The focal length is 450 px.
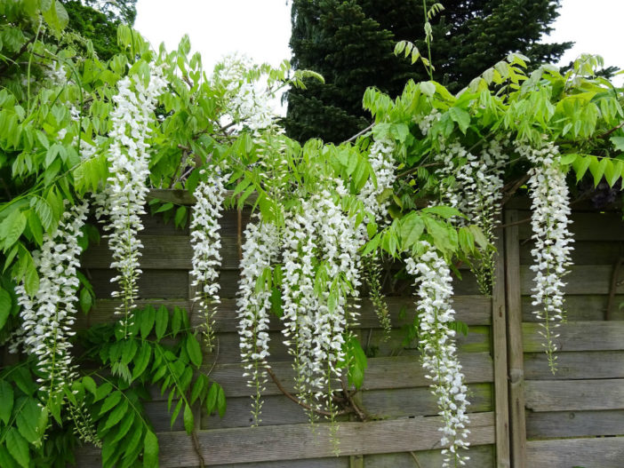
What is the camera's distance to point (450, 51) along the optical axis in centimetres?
636

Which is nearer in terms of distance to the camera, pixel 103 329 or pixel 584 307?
pixel 103 329

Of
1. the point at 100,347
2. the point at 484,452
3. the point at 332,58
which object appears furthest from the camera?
the point at 332,58

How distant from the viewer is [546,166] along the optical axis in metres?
2.04

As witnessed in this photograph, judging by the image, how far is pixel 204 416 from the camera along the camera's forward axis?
2.13m

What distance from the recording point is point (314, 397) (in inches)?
88.7

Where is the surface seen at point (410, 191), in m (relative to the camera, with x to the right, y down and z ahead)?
(0.52, -0.22, 2.38)

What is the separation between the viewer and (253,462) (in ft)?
7.04

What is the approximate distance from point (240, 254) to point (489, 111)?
1.32 m

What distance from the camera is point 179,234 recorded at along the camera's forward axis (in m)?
2.16

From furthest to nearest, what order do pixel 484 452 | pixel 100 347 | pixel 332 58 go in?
1. pixel 332 58
2. pixel 484 452
3. pixel 100 347

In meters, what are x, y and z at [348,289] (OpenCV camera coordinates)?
(0.15, 0.22, 1.81)

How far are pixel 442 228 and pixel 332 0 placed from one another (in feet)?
17.7

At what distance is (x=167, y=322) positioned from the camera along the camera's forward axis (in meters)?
2.02

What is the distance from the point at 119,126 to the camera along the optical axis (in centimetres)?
180

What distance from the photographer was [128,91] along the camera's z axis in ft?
6.02

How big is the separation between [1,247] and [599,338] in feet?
9.40

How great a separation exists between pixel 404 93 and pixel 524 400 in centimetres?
171

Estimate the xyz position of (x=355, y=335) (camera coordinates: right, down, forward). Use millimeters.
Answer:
(206, 483, 2162)

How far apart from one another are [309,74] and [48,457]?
210cm

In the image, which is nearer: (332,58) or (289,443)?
(289,443)

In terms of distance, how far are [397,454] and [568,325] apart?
1.17 m

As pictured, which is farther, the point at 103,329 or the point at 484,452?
the point at 484,452
